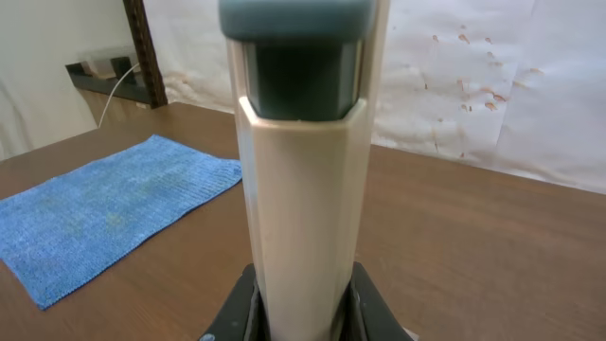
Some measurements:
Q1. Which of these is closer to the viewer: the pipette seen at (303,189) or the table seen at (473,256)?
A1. It's the pipette.

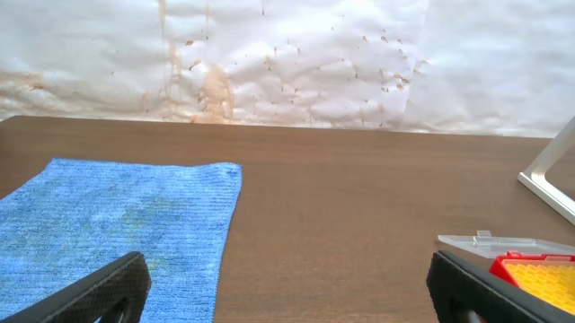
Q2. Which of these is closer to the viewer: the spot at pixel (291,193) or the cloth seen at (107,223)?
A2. It's the cloth seen at (107,223).

